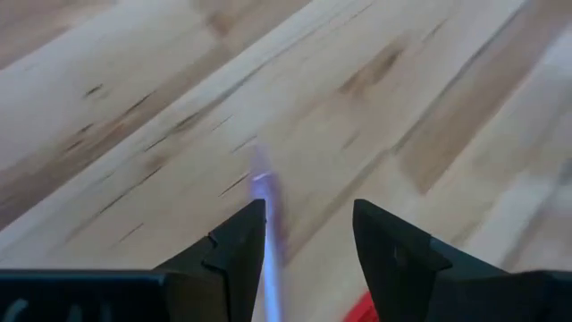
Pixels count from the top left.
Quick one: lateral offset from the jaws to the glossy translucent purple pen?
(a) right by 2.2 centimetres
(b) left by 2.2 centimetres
b
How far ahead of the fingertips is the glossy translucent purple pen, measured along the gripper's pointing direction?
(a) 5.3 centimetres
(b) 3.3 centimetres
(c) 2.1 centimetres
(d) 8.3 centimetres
b
